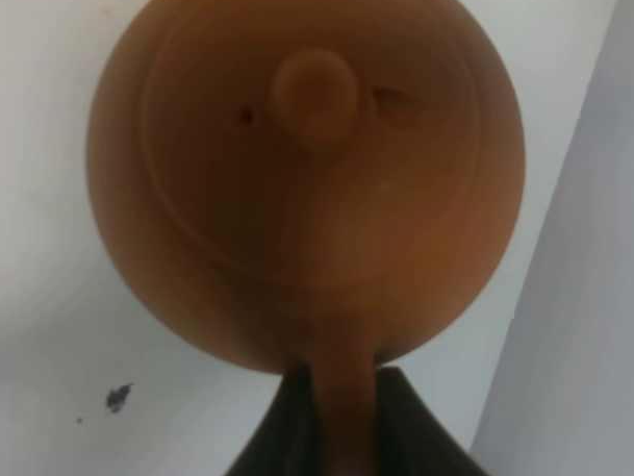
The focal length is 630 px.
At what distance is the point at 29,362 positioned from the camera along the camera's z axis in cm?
19.6

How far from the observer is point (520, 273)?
1.229ft

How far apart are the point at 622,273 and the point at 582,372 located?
71mm

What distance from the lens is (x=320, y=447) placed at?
0.099m

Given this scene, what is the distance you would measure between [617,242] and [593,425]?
121 millimetres

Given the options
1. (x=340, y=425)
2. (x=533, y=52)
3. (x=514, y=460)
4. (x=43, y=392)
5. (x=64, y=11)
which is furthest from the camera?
(x=514, y=460)

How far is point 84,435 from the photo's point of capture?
0.221 meters

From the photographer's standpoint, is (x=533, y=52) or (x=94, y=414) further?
(x=533, y=52)

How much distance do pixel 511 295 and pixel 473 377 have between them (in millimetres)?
56

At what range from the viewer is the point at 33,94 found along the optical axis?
0.544 feet

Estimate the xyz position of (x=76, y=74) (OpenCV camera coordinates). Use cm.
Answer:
(-6.4, -4.4, 17.1)

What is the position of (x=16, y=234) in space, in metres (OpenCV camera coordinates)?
(-0.083, -0.001, 0.177)

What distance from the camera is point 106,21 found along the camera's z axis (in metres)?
0.171

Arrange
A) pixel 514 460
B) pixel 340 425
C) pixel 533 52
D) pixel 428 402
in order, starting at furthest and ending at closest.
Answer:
pixel 514 460 > pixel 428 402 > pixel 533 52 > pixel 340 425

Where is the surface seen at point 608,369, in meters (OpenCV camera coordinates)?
(0.181, 0.081, 0.398)

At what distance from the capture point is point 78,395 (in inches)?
8.37

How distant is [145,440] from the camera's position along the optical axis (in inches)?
9.49

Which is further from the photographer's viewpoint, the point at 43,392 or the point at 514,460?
the point at 514,460

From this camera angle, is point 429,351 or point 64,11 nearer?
point 64,11

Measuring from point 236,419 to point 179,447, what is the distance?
27mm

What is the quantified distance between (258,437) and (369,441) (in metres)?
0.018

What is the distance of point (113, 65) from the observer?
17.1 centimetres
